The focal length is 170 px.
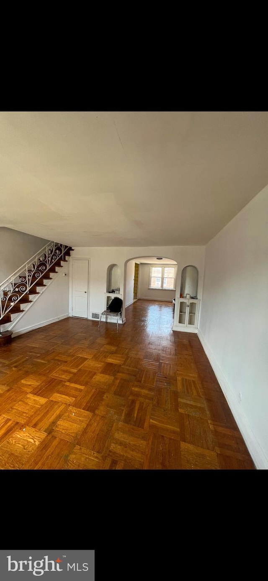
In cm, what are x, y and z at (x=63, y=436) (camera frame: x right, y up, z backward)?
(-63, -130, -147)

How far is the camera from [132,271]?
23.2 ft

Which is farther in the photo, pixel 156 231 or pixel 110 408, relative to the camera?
pixel 156 231

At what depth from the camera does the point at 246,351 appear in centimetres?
163

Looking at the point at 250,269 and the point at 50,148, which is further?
the point at 250,269

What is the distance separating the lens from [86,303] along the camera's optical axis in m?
5.22

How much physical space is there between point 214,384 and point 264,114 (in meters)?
2.68

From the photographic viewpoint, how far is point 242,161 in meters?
1.18

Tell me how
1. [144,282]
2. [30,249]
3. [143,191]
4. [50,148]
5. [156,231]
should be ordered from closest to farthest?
[50,148] < [143,191] < [156,231] < [30,249] < [144,282]

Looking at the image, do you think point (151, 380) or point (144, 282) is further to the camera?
point (144, 282)

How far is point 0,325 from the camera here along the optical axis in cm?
342

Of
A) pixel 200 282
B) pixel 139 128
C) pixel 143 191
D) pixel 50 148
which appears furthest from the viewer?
pixel 200 282

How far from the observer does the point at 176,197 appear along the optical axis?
177 cm

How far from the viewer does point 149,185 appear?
1.54 metres

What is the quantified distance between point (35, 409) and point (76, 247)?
14.3 ft

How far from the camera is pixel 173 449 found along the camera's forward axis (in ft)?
4.57

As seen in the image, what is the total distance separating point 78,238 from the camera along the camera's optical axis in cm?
405

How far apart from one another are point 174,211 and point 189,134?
1.20m

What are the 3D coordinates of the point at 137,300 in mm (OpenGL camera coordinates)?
(164, -546, -8617)

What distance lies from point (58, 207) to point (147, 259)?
5817 millimetres

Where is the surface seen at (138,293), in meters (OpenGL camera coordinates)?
(0.27, -0.16, -9.22)

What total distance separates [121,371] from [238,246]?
2.35 metres

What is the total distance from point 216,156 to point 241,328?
1.59 m
